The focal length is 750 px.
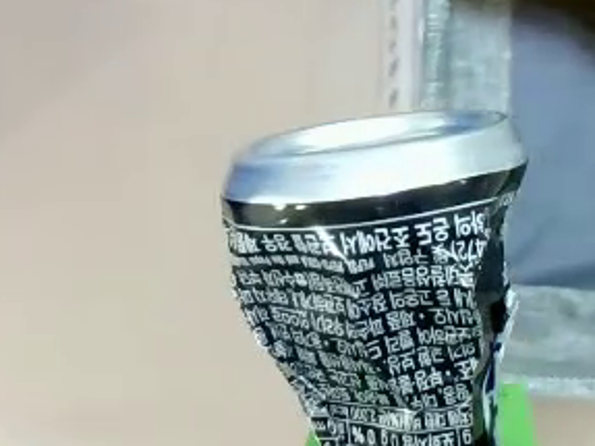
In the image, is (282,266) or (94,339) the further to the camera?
(94,339)

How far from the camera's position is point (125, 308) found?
1.293ft

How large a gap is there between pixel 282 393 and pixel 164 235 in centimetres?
10.2

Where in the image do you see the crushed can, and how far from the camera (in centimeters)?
[372, 341], 11.0 centimeters

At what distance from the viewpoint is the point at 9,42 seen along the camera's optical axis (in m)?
0.424

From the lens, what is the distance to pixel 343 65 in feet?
1.222

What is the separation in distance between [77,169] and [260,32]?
125 millimetres

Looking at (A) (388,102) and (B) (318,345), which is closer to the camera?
(B) (318,345)

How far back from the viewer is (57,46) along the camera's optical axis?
1.361 ft

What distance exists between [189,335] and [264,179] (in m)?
0.289

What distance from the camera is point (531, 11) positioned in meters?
0.345

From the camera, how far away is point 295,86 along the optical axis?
1.239 ft

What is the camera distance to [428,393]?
0.368ft

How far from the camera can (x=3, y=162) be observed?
42.0 cm

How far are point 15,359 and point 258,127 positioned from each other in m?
0.194

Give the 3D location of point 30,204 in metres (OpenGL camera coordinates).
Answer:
(-0.154, 0.011, -0.413)

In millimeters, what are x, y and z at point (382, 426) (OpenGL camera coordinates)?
(13, -32, -116)

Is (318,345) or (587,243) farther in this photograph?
(587,243)
